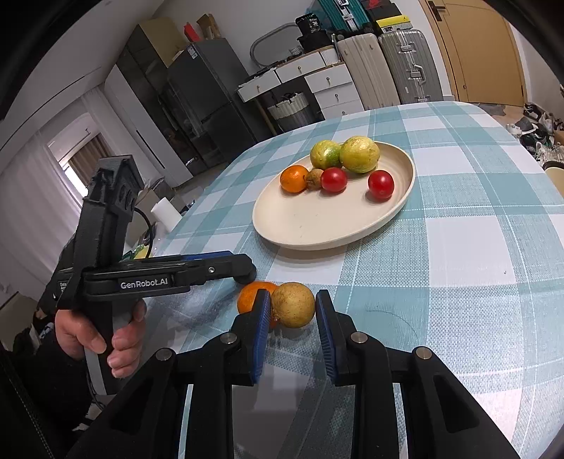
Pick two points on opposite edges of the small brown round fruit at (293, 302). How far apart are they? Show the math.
Real size: about 2.7 cm
Endpoints: (293, 282), (293, 328)
Size in pixels = 328 - 282 = 46 px
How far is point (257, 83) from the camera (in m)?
1.43
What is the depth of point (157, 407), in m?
0.04
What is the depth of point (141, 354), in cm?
21.6
